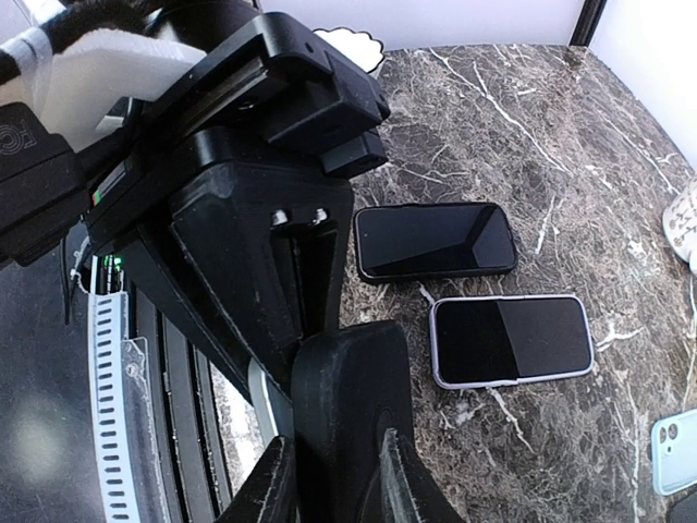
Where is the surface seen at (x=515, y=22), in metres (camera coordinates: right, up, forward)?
(0.320, 0.433, 0.525)

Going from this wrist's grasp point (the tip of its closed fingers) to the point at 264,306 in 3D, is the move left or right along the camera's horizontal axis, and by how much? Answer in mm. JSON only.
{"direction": "left", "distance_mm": 18}

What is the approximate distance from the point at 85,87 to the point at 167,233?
45mm

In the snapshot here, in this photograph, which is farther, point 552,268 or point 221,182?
point 552,268

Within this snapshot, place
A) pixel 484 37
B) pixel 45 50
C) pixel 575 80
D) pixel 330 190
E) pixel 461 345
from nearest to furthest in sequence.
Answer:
pixel 45 50 < pixel 330 190 < pixel 461 345 < pixel 575 80 < pixel 484 37

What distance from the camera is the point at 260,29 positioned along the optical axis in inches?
2.61

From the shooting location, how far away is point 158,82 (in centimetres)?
7.6

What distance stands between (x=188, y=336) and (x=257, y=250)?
0.135 feet

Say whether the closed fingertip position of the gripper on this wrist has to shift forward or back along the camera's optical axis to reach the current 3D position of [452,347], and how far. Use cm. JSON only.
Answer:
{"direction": "forward", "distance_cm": 19.1}

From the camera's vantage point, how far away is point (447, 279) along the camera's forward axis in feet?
1.06

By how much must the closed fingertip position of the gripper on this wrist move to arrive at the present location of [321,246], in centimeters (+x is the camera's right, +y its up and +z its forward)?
(-0.6, 5.7, 2.8)

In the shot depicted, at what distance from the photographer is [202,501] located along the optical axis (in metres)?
0.24

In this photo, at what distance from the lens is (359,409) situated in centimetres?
9.9

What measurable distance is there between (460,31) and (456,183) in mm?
356

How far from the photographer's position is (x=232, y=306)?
0.09 meters

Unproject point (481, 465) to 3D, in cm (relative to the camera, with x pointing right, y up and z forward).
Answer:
(11.3, -16.0, 25.0)

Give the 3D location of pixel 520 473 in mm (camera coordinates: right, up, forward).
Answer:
(146, -170, 243)

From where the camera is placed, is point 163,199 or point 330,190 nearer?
point 163,199

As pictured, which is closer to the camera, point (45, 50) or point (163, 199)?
point (45, 50)

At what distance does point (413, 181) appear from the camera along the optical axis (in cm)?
37.5

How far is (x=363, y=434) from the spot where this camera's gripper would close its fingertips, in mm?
9

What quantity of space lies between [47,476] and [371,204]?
427mm

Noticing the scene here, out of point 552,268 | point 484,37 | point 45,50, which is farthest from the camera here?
point 484,37

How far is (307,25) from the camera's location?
0.48 meters

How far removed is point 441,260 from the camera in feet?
1.05

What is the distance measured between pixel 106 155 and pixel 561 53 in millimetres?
707

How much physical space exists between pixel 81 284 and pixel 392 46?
55.6cm
